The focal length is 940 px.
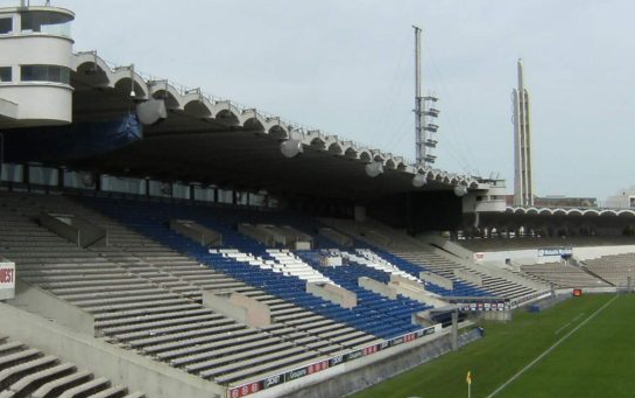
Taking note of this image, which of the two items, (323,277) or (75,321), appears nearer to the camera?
(75,321)

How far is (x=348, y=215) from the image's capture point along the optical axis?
66061mm

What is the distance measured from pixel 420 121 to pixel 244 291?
41.0 metres

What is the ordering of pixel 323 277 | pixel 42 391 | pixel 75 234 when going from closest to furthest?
pixel 42 391 → pixel 75 234 → pixel 323 277

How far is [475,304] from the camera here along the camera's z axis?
1886 inches

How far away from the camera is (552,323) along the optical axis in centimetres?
4575

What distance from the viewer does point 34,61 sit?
22065 mm

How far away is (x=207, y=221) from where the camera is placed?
4339 cm

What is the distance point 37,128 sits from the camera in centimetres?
2937

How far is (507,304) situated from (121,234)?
24.0 metres

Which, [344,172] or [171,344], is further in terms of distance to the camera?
[344,172]

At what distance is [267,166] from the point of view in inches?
1734

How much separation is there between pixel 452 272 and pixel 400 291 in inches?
570

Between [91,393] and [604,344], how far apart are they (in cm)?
2324

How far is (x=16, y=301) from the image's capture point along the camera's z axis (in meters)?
23.6

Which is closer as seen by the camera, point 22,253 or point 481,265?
point 22,253

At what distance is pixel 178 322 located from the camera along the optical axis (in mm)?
26860

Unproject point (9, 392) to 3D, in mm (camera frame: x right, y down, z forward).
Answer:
(-5647, 3553, 16997)

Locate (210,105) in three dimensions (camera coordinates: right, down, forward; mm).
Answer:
(-3448, -2993, 29959)

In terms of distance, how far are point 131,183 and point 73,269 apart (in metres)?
13.9

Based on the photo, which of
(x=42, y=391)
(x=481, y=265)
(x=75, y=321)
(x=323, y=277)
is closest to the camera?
(x=42, y=391)

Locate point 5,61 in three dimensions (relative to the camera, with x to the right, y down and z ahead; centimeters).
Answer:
(-765, -337, 2252)

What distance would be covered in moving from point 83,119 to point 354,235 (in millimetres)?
30900
